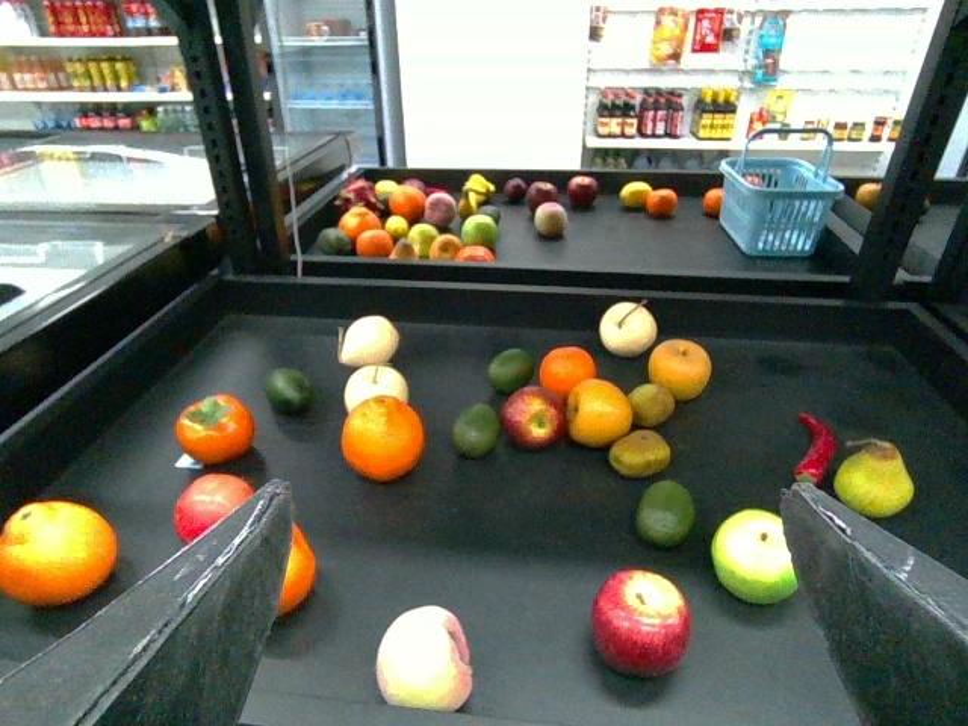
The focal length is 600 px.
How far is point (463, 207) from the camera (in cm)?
168.3
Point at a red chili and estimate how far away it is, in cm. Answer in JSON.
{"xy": [811, 468], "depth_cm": 73.4}
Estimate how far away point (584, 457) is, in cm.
75.9
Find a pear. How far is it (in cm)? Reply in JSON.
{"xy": [871, 483], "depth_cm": 67.1}
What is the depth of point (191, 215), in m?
1.094
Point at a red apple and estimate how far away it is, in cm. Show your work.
Position in the image: (640, 611)
Edges: (592, 623), (690, 623)
Span in the image = 690 - 592 = 98 px
Actual span: about 8.1 cm
Depth = focal length * actual span / span in the image = 600 * 8.1 / 98 = 49.6 cm
